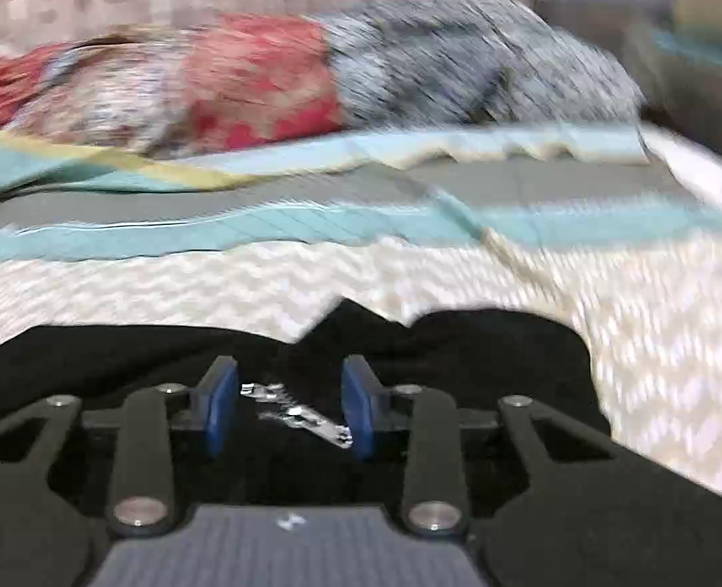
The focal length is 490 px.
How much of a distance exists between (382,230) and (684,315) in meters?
0.275

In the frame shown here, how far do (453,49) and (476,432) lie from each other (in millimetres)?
760

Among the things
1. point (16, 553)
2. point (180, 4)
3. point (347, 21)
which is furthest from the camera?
point (180, 4)

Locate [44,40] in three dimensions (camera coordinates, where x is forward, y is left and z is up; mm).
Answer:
(1152, 943, 763)

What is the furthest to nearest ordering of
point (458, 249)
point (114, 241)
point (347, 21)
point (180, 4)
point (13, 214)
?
point (180, 4) → point (347, 21) → point (13, 214) → point (114, 241) → point (458, 249)

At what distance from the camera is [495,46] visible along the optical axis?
0.712 metres

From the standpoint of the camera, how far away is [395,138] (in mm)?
663

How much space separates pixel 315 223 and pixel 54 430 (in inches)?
16.59

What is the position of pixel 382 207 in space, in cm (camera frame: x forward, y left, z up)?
(50.8, -2.3, 8.8)

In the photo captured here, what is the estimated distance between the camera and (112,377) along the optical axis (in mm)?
273

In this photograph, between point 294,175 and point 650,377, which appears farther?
point 294,175

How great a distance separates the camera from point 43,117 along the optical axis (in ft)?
2.374

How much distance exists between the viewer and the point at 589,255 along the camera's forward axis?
38.7 centimetres

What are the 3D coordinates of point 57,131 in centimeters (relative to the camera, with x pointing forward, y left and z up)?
(69.2, 50.2, 26.7)

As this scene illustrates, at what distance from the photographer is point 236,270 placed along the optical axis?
0.418 meters

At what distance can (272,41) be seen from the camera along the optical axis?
2.334 feet

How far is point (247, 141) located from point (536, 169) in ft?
1.361

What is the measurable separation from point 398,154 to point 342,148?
0.275ft

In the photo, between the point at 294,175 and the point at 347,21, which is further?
the point at 347,21

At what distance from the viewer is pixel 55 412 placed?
0.077 m

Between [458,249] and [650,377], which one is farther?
[458,249]

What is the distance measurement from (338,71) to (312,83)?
46mm

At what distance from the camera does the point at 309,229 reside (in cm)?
47.6
